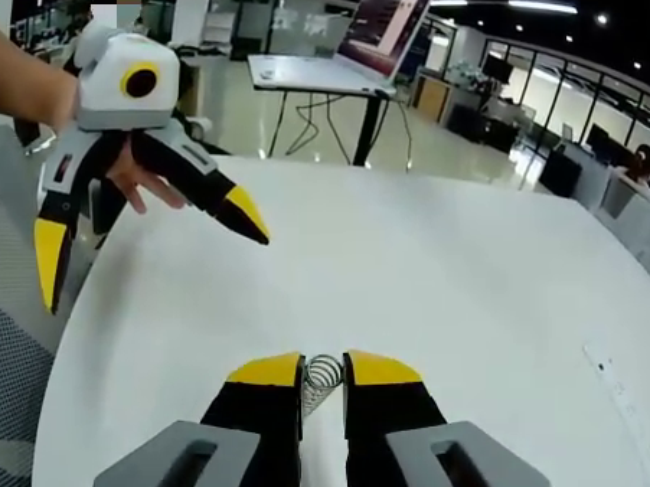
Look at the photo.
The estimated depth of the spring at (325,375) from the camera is 0.12m.
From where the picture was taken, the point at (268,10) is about 4.44m away.
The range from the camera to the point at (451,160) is 3.50m.
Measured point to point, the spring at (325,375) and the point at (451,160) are 3.89m apart.
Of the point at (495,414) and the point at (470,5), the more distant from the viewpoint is the point at (470,5).
